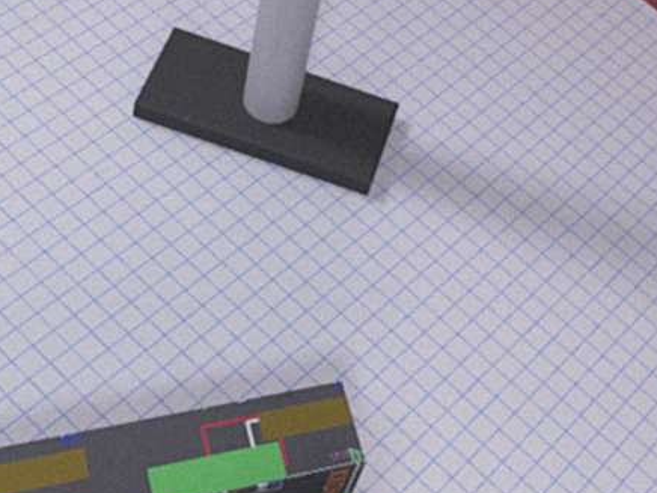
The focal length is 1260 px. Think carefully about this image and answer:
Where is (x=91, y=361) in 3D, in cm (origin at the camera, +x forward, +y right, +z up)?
(58.4, -10.7, -5.2)

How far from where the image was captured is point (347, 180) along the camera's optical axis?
25.45 inches

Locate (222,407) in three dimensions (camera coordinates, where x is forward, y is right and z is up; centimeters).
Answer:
(48.3, -4.0, -6.1)

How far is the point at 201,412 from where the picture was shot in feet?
1.58

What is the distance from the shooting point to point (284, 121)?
0.65 metres

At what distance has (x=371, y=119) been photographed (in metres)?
0.66

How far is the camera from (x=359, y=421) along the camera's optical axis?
0.59 m

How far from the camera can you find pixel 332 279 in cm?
62.5

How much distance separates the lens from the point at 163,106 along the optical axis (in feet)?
2.12

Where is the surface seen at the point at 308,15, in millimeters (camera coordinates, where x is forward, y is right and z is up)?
(586, -10, 108)

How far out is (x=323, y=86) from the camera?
67.0 centimetres

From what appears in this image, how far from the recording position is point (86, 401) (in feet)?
1.88
